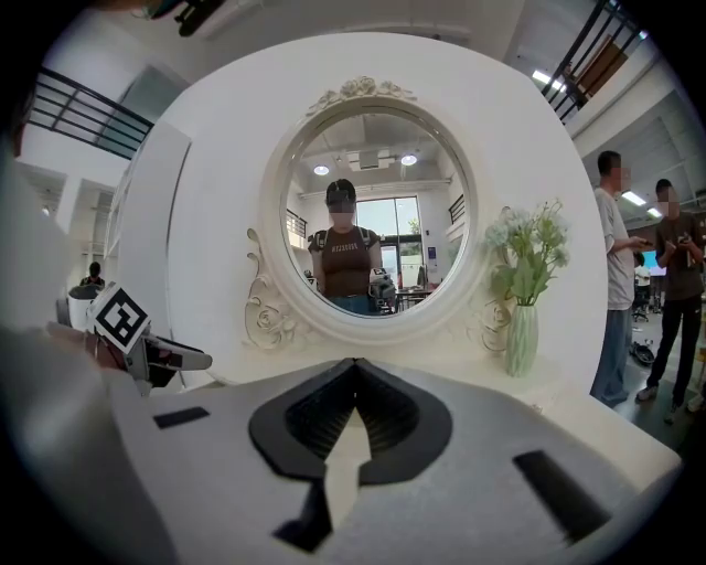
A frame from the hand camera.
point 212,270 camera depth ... 0.427m
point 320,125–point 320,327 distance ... 0.541m
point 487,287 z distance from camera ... 0.279m
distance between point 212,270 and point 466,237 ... 0.700m
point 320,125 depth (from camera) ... 0.370m
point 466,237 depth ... 0.313m
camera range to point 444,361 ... 0.300m
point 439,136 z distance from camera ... 0.321m
